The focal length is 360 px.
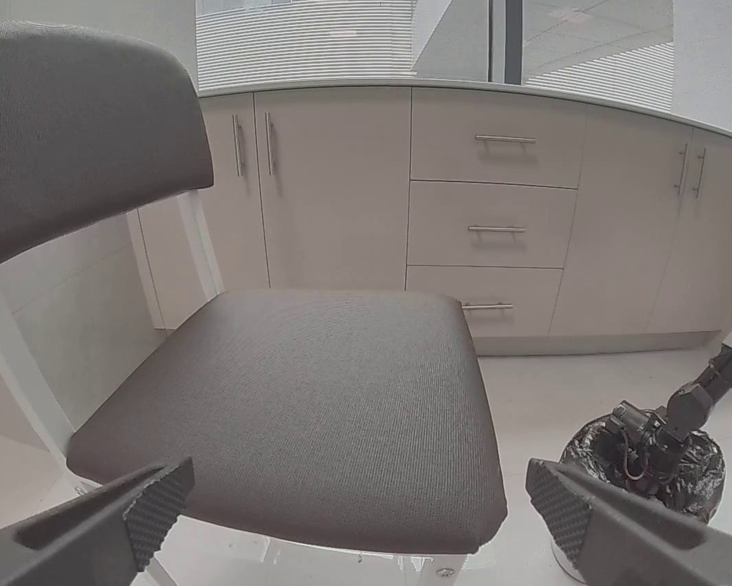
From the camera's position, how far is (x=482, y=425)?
0.29 meters

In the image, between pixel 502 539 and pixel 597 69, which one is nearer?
pixel 502 539

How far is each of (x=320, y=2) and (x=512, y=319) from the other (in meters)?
1.29

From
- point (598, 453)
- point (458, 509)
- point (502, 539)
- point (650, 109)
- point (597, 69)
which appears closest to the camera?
point (458, 509)

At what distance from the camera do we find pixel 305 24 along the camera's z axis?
111.6 centimetres

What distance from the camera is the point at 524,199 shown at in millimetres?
857

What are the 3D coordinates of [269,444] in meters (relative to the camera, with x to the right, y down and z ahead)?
(-0.076, 0.121, 0.266)

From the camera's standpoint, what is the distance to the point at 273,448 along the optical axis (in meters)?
0.26

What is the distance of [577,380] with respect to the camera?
100.9 centimetres

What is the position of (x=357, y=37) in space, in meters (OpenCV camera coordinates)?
(-0.025, -0.932, 1.140)

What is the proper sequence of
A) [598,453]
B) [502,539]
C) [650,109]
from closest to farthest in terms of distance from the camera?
[598,453], [502,539], [650,109]

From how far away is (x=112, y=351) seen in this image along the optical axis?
82.2 cm

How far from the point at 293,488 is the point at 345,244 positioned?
0.74 m

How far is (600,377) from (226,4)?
187.1cm

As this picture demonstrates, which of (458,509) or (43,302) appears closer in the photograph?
(458,509)

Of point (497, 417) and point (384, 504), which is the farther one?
point (497, 417)

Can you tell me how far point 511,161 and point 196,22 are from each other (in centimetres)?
128.2

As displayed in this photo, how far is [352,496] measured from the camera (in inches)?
8.96

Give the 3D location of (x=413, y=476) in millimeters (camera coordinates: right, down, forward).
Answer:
(35, 133, 243)

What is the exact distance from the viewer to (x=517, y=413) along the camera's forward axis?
0.90 m

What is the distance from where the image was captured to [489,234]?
2.959 feet

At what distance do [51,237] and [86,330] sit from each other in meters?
0.65

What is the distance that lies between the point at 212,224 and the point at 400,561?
88.9 cm
